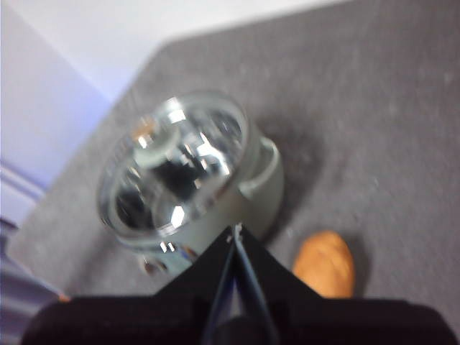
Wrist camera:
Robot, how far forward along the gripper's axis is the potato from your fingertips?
167 millimetres
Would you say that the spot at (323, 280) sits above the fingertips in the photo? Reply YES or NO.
NO
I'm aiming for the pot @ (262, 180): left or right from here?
Right
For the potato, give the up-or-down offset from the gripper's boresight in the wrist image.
Down 143 millimetres
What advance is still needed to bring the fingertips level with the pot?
216 millimetres
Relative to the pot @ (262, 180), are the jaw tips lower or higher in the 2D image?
Lower
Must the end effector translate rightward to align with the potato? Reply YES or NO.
YES
